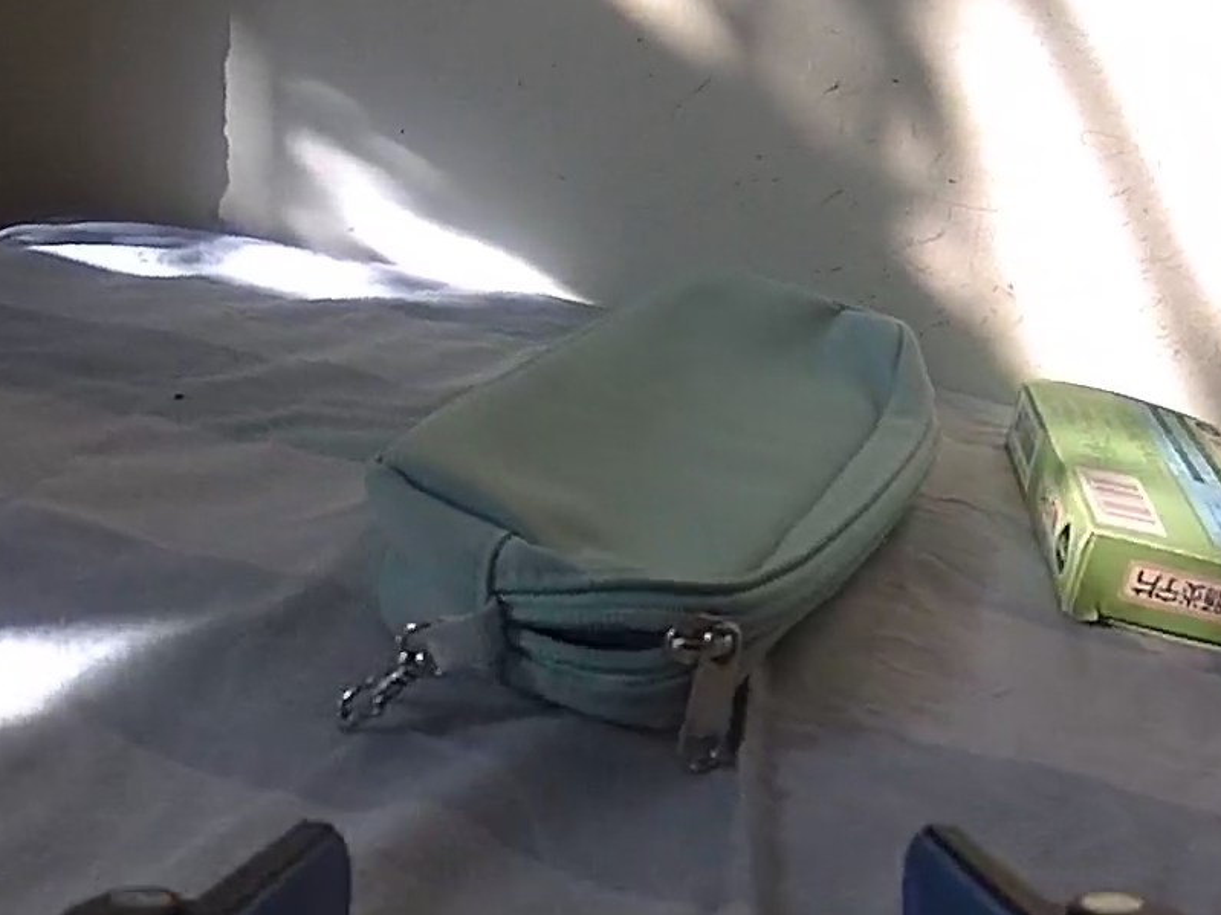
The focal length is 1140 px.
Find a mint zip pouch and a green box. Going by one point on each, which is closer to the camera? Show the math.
Mint zip pouch: pixel (612, 524), depth ≈ 23.8 cm
Green box: pixel (1154, 524), depth ≈ 28.5 cm
Depths: 23.8 < 28.5
Answer: mint zip pouch
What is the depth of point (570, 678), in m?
0.212
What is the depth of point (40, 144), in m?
0.476
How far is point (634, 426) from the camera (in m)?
0.291
